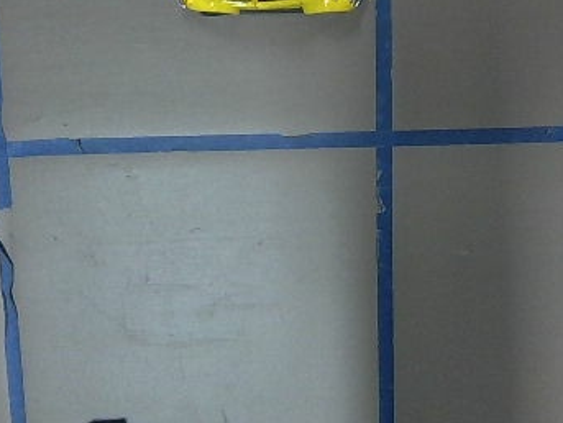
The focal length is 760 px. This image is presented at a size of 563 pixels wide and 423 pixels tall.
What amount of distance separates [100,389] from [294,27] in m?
0.27

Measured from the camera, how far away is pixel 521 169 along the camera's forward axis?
47.1 centimetres

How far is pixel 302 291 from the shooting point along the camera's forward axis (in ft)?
1.61

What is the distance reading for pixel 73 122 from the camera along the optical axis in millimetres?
477

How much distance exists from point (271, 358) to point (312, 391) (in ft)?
0.11

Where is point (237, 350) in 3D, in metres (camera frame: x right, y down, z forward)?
(-0.029, 0.090, 0.500)

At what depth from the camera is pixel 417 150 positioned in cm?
47.1

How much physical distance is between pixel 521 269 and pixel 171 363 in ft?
0.76

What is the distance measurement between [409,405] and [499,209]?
0.14m

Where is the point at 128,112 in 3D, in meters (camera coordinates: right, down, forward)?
(-0.095, -0.062, 0.474)

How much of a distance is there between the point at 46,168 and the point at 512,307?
30.9 centimetres

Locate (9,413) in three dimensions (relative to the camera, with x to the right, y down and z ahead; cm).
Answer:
(-17.9, 13.3, 51.4)

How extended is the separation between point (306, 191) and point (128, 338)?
0.494 feet

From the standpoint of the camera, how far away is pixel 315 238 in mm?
484

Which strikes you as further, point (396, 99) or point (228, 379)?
point (228, 379)

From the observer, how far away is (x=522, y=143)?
46.8 cm

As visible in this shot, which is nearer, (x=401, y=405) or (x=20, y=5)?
(x=20, y=5)

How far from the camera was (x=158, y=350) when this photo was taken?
0.50 m

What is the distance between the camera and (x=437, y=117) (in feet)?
1.53

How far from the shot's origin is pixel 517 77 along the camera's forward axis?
46.1cm
